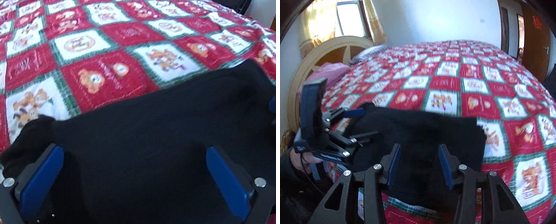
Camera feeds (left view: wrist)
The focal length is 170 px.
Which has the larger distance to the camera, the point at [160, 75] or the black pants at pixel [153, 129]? point at [160, 75]
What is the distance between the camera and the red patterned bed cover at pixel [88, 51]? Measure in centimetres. 23.3
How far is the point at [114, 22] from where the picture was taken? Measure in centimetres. 31.5
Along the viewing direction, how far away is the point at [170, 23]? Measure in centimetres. 33.7
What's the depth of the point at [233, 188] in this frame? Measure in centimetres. 7.4
